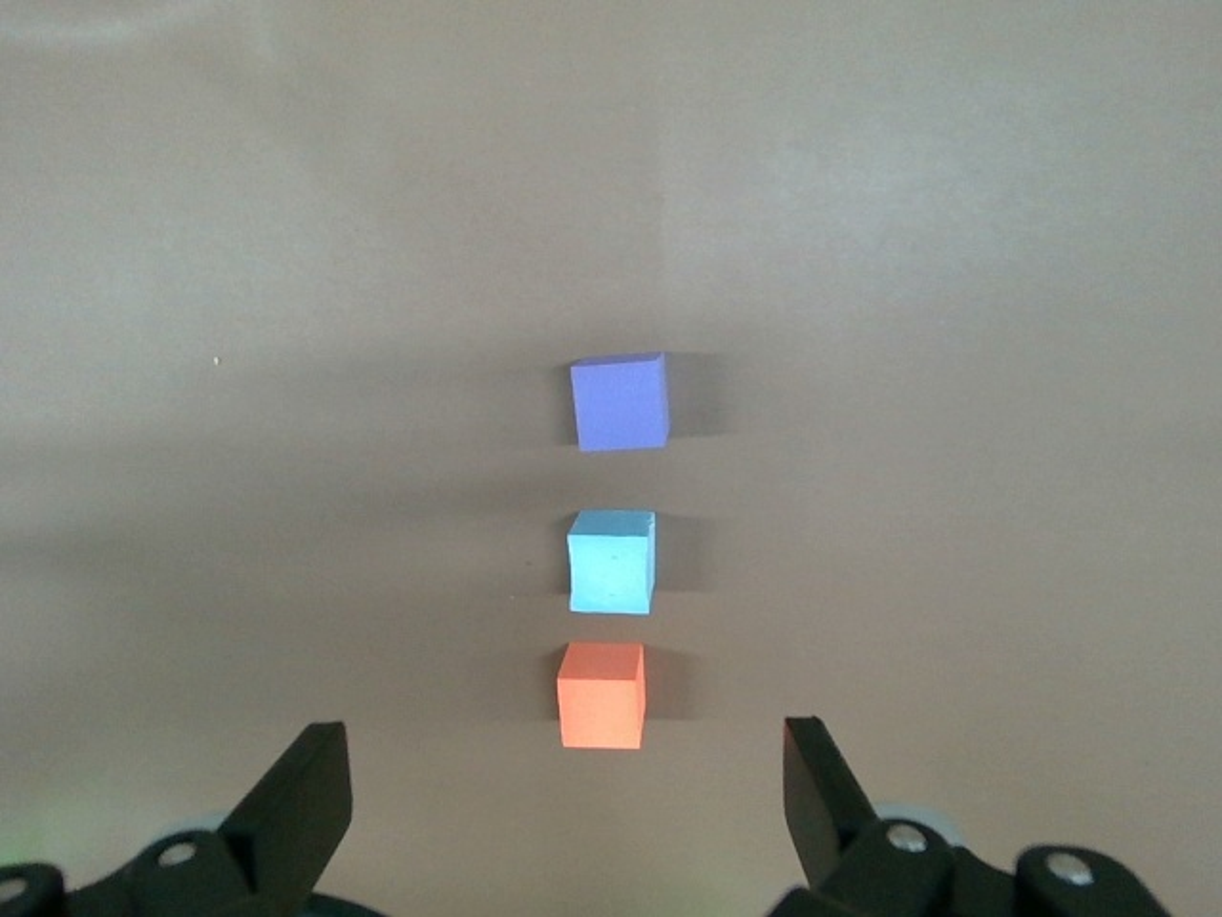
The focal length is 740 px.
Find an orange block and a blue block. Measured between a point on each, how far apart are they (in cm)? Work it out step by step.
Orange block: pixel (600, 682), depth ≈ 57.0 cm
Blue block: pixel (608, 539), depth ≈ 54.0 cm
Offset across the image ≈ 11.4 cm
Depth offset = 57.0 - 54.0 = 3.0 cm
Distance = √(offset across the image² + depth offset²) = √(11.4² + 3.0²) = 11.8 cm
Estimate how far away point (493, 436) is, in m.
0.590
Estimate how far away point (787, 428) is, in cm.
55.6
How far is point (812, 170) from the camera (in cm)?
50.6
